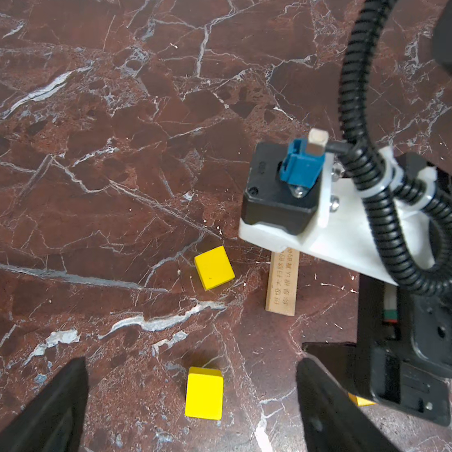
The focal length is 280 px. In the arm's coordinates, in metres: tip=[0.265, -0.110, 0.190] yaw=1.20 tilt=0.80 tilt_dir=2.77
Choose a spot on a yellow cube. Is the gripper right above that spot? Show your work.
Yellow cube: pixel (206, 380)
Where the gripper would land: (193, 342)
Error right in the image ≈ 0.011 m
Error up in the image ≈ -0.027 m
Image right, in the arm's axes = (cos(yaw), sin(yaw)) = (cos(1.20), sin(1.20)) = (0.362, 0.932)
Image up, in the arm's axes = (-sin(yaw), cos(yaw)) = (-0.932, 0.362)
Move = error right × image right + error up × image up = 0.011 × (0.362, 0.932) + (-0.027) × (-0.932, 0.362) = (0.029, 0.000) m
New position = tip + move = (0.265, -0.110) + (0.029, 0.000) = (0.294, -0.110) m
Distance to move = √(0.029² + 0.000²) = 0.029 m
Lined up (within 0.02 m)? 0.029 ≥ 0.02, so no
